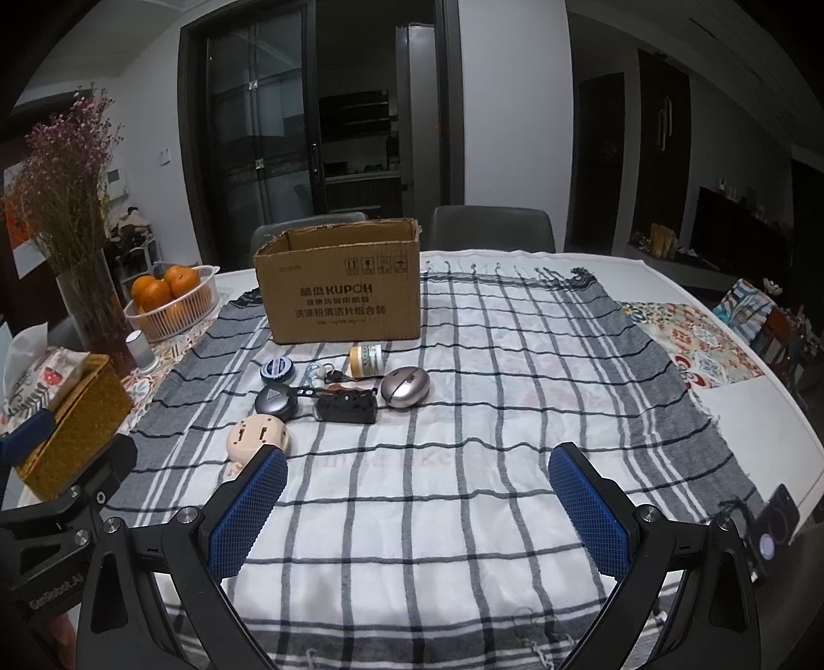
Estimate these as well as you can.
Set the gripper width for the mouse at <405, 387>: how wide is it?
Something like 5.8 cm.

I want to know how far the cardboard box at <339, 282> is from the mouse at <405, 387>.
17.0 cm or so.

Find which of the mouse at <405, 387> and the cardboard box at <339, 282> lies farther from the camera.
The cardboard box sits farther back.

